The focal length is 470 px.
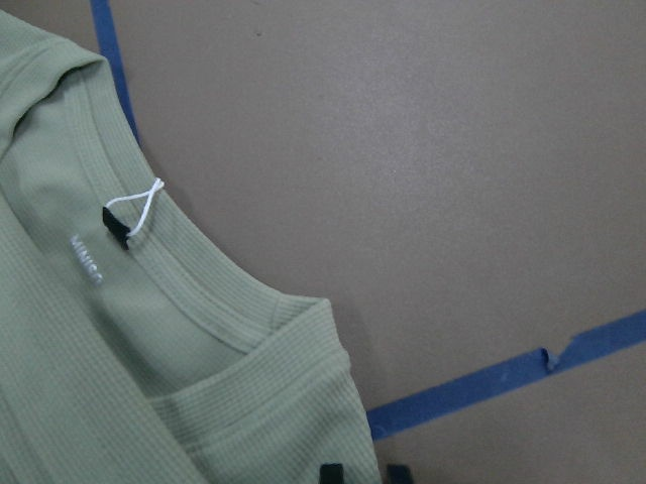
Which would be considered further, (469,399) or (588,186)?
(588,186)

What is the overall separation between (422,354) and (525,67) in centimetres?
13.8

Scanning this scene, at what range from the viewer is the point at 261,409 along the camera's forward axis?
161mm

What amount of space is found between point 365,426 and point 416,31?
17.9 cm

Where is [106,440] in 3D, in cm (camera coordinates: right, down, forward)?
(-7.3, 6.7, 15.7)

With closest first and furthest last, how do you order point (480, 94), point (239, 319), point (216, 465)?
point (216, 465) → point (239, 319) → point (480, 94)

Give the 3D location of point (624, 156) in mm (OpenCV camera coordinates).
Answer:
(122, -34, 190)

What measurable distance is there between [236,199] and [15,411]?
0.366ft

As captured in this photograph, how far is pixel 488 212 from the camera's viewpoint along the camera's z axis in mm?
186

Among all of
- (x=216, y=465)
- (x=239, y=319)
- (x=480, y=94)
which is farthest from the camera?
(x=480, y=94)

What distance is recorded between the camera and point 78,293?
0.189 m

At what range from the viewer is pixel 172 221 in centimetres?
19.6

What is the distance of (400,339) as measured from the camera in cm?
17.0

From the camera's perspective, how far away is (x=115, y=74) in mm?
231

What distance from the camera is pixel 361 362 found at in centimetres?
16.8

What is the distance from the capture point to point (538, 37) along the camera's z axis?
216mm

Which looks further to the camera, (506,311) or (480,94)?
(480,94)

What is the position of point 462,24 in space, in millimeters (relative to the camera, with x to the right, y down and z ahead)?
(66, -103, 223)

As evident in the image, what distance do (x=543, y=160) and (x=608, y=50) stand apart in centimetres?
6.7

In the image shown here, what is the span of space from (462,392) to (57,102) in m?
0.225

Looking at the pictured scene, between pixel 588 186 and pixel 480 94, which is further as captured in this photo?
pixel 480 94

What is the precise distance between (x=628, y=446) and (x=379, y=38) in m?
0.194

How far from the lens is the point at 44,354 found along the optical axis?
6.64 inches
